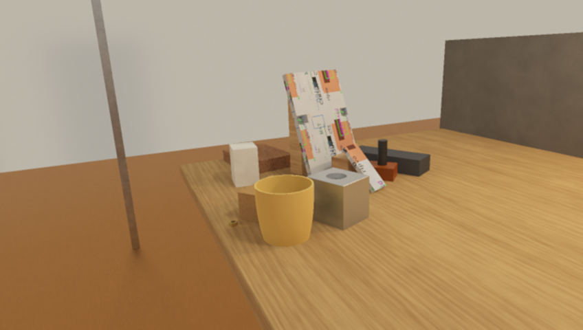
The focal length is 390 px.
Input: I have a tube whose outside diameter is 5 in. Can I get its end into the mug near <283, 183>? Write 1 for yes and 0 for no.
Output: 0
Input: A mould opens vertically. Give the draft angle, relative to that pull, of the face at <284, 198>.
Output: ~0 degrees
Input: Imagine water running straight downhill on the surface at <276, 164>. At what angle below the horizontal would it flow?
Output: ~90 degrees
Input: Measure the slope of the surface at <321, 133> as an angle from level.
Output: ~71 degrees
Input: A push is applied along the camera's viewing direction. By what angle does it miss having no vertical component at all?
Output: ~16 degrees
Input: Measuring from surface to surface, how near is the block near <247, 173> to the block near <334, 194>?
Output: ~8 in
